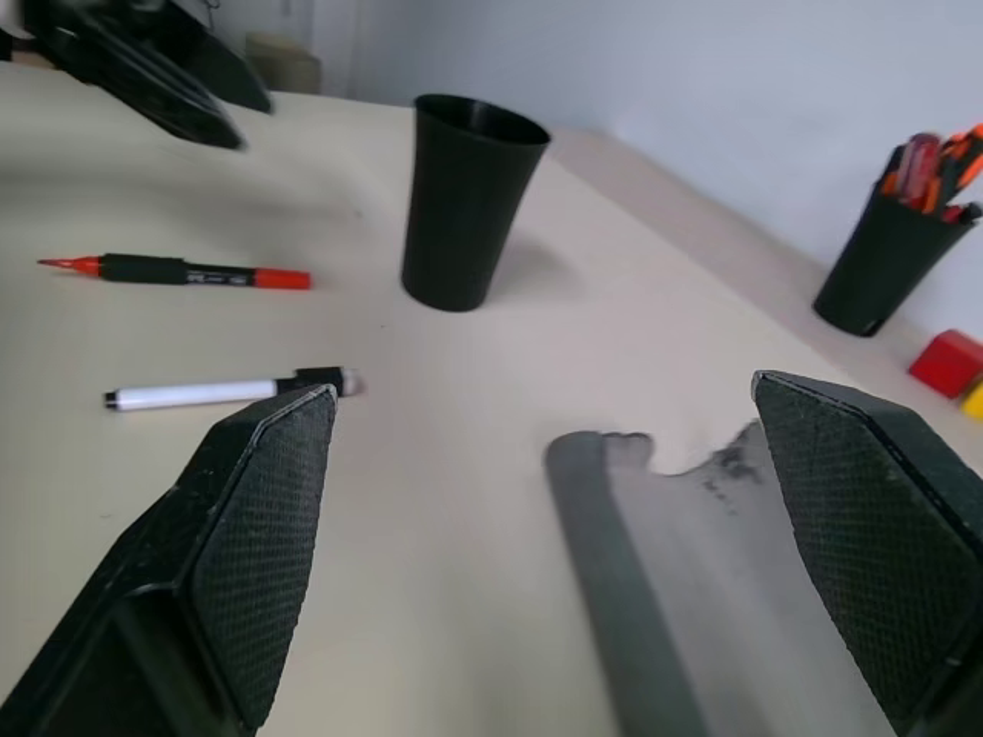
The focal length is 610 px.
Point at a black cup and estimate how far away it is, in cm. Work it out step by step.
Location: (455, 221)
Opposite edges: (411, 293), (489, 104)
Span in the image = √((489 − 411)² + (293 − 104)²) = 204 px
Actual span ≈ 12.3 cm
Depth = focal length × actual span ÷ span in the image = 610 × 12.3 ÷ 204 = 36.8 cm
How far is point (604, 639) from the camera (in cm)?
22.4
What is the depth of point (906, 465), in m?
0.067
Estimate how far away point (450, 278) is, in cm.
36.0
